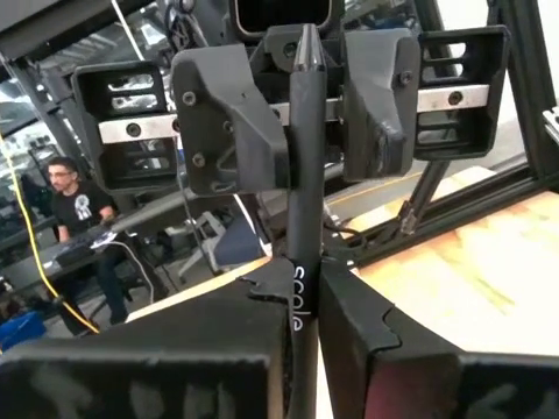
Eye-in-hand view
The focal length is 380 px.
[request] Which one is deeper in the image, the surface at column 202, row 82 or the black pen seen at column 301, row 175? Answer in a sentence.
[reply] From the camera's viewpoint, the farther of the black pen seen at column 301, row 175 and the surface at column 202, row 82 is the surface at column 202, row 82.
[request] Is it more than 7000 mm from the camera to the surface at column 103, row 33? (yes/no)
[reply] no
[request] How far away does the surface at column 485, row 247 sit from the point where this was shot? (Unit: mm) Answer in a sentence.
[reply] In camera coordinates, the surface at column 485, row 247 has a depth of 499 mm.
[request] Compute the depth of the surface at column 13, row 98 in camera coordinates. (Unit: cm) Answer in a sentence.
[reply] Looking through the camera, the surface at column 13, row 98 is about 305.3 cm away.
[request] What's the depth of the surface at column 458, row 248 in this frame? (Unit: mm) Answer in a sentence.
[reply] In this image, the depth of the surface at column 458, row 248 is roughly 520 mm.
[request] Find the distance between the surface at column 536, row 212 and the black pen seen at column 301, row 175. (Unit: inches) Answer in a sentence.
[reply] The estimated distance from the black pen seen at column 301, row 175 to the surface at column 536, row 212 is 21.1 in.
